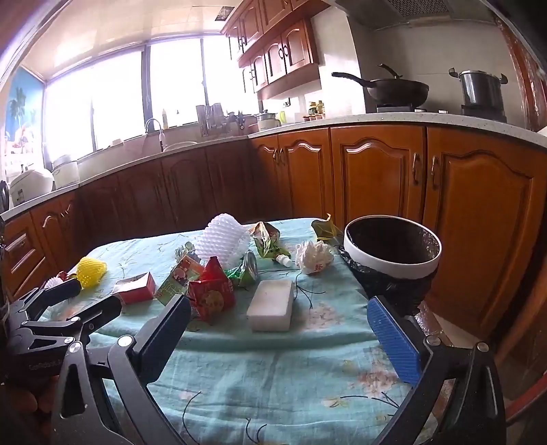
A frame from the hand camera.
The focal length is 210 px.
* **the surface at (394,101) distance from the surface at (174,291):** 103.2 centimeters
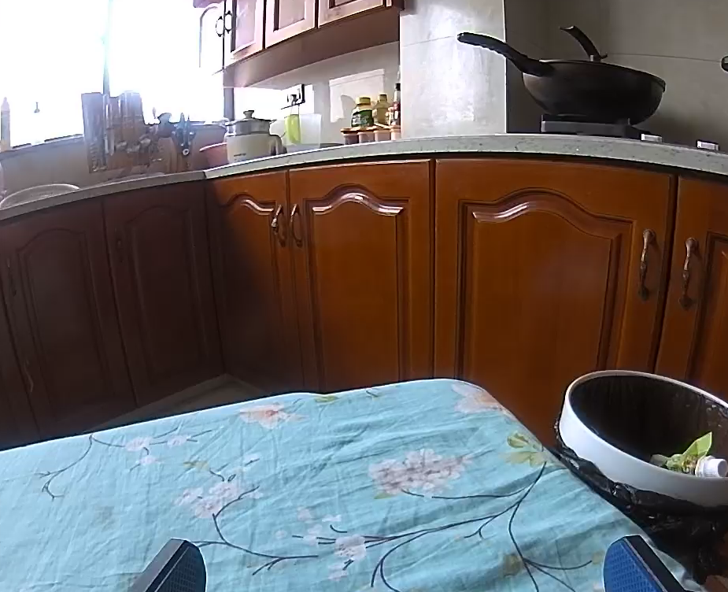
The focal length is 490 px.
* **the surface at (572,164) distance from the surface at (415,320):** 47.1 centimeters
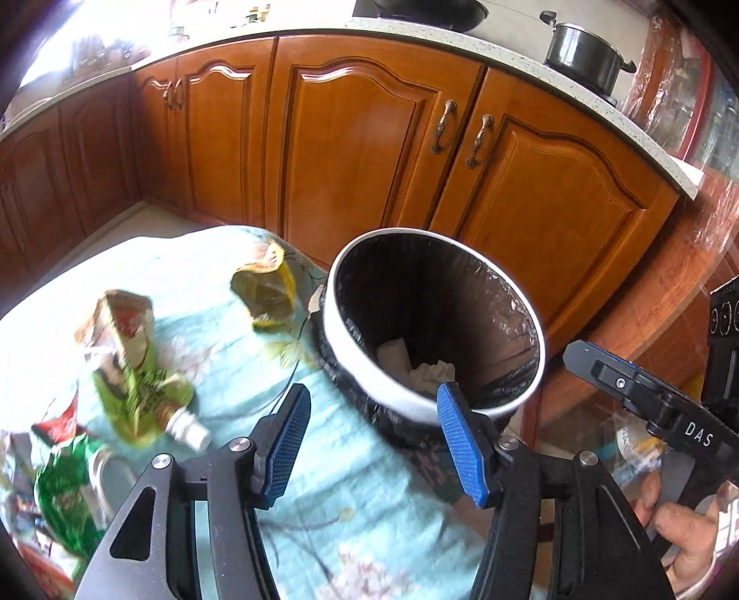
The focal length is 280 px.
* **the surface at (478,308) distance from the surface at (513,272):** 33.5 centimeters
